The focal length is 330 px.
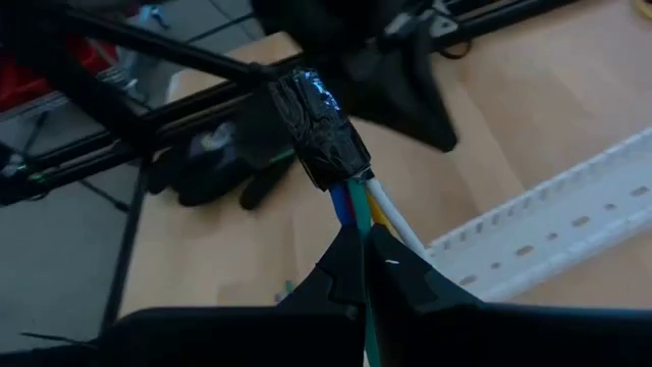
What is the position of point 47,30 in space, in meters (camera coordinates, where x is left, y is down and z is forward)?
(0.283, -0.157, 0.332)

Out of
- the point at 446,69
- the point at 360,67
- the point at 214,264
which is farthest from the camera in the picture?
the point at 446,69

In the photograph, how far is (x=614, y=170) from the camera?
10.71 inches

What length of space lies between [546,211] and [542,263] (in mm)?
48

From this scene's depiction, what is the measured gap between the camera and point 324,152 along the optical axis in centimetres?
10.9

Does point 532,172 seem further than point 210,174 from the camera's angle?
No

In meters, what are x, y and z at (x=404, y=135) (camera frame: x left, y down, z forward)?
(-0.049, -0.032, 0.210)

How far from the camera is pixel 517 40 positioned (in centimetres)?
39.0

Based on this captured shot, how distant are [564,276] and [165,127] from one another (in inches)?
19.19

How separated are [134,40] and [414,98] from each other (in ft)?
1.122

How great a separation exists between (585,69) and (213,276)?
437 millimetres

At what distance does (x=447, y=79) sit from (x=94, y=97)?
41.6 centimetres

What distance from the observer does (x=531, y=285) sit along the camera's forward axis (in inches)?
9.77

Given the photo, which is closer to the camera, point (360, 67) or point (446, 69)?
point (360, 67)

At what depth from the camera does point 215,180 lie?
14.50 inches

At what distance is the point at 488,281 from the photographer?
259 millimetres

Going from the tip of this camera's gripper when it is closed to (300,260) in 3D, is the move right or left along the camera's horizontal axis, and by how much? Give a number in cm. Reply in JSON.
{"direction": "left", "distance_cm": 3.7}

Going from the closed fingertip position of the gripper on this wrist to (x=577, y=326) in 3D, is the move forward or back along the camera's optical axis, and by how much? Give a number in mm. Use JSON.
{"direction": "back", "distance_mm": 74}

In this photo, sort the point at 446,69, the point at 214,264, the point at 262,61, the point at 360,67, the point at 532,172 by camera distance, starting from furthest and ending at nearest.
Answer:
the point at 262,61 → the point at 446,69 → the point at 214,264 → the point at 532,172 → the point at 360,67

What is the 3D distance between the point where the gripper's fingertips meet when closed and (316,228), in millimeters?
227

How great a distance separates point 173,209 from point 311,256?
0.200 m

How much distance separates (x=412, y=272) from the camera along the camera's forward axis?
71 mm

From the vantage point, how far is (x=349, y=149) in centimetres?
10.8

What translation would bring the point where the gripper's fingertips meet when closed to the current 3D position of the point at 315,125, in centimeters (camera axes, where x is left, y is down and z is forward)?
(1.5, -3.8, 0.0)

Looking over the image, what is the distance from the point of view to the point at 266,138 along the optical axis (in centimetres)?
37.5

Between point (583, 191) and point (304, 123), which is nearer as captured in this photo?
point (304, 123)

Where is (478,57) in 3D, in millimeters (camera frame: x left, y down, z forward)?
(-180, -152, 394)
